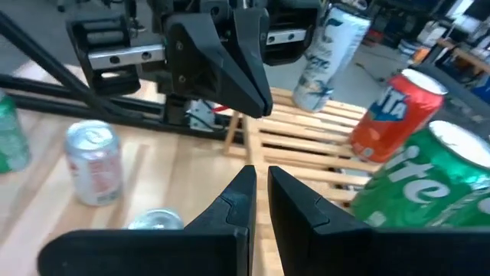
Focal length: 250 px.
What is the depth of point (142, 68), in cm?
17.8
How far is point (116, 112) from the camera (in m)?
0.495
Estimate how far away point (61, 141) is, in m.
0.442
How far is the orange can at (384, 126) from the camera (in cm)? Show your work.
True size ≈ 13.2 cm
Endpoints: (357, 155), (430, 77)
Size in pixels = sqrt((430 - 357)^2 + (155 - 77)^2) = 107 px
Depth = focal length * true size / size in pixels = 250 * 13.2 / 107 = 30.8 cm
